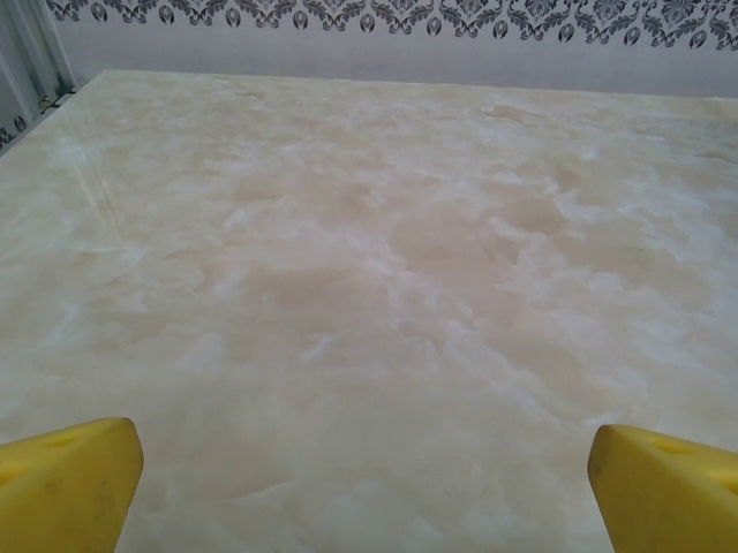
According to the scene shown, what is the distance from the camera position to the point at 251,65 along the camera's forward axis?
430 millimetres

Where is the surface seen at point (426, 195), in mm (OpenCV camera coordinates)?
(41, -54, 287)

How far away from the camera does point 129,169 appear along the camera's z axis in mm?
298

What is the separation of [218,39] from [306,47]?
0.267 feet

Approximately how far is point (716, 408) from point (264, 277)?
0.21 m

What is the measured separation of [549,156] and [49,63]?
459mm

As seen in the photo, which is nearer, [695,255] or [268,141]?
[695,255]

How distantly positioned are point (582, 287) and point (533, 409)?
8.3 cm

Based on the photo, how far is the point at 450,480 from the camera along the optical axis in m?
0.16

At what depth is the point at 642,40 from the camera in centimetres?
40.7

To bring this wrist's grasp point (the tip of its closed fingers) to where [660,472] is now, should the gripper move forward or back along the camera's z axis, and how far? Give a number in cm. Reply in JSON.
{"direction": "back", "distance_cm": 1.9}

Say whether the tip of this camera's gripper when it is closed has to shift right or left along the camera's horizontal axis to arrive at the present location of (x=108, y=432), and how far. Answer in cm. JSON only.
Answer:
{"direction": "left", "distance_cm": 4.7}

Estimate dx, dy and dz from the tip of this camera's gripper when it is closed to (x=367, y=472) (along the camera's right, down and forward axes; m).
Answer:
(0.001, 0.034, 0.067)

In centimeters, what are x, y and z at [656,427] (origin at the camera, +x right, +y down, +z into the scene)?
(11.7, 5.8, 17.7)

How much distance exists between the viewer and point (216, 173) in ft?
0.98

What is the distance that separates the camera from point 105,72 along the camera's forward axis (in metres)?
0.42

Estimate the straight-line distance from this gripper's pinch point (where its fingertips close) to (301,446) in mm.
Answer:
82

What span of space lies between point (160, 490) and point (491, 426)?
0.401 feet

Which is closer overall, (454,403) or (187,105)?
(454,403)

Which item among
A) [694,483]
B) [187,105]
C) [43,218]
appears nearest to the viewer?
[694,483]

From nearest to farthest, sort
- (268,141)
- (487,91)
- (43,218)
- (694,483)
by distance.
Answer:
(694,483), (43,218), (268,141), (487,91)

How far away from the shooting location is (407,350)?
200 millimetres

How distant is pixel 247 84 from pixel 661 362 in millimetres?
376

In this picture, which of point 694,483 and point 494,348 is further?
point 494,348

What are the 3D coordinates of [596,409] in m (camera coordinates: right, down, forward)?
(0.095, 0.052, 0.182)

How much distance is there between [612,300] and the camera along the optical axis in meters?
0.23

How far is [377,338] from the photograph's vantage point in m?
0.20
